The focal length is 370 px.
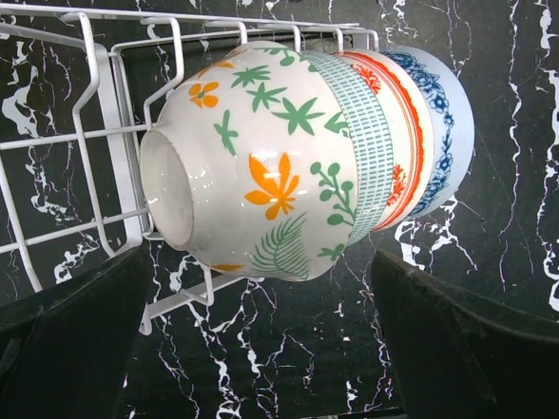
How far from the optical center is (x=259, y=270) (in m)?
0.161

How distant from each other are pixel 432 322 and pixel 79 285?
9.3 cm

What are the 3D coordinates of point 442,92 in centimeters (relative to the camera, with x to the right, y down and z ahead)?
(9.0, -6.4, 20.7)

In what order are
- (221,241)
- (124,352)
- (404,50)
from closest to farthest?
(124,352) < (221,241) < (404,50)

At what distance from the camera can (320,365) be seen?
0.384 meters

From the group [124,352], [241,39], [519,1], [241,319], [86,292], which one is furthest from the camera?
[241,319]

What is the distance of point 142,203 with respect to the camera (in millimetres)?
312

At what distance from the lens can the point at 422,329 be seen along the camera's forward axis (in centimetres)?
10.2

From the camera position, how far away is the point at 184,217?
0.490 feet

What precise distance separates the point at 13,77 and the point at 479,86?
376mm

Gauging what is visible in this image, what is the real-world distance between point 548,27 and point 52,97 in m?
0.396

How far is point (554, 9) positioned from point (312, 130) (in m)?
0.280

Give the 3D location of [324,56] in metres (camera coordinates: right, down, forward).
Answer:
(0.022, -0.074, 0.181)

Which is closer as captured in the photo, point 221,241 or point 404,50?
point 221,241

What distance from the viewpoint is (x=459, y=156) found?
215mm

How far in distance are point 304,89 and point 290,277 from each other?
8.7cm

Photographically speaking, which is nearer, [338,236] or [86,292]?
[86,292]

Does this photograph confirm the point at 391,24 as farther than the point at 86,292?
Yes

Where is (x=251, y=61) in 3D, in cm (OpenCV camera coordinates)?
(-1.2, -6.1, 15.3)

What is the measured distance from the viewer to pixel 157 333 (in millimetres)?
363

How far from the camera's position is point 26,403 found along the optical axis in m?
0.070

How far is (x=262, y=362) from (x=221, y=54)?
29.4 centimetres

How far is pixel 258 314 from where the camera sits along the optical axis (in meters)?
0.362
